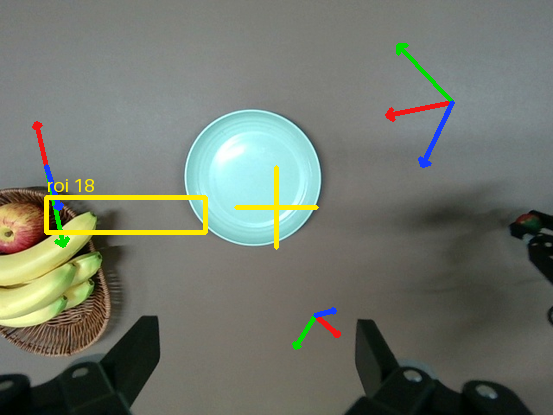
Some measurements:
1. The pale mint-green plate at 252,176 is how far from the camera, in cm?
50.4
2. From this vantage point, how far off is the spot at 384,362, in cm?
11.5
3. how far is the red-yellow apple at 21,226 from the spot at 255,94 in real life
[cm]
37.6
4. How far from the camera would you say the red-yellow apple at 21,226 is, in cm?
46.0
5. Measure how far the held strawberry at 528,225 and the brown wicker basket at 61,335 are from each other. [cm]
73.4
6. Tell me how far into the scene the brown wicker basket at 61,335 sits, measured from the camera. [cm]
55.5
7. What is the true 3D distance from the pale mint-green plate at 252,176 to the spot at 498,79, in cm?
38.2
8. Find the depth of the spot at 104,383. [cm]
9.8
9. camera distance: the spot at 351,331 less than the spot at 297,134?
No.
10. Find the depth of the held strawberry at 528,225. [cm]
45.0
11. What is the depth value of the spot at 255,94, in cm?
48.6
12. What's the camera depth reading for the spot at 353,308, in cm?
55.3
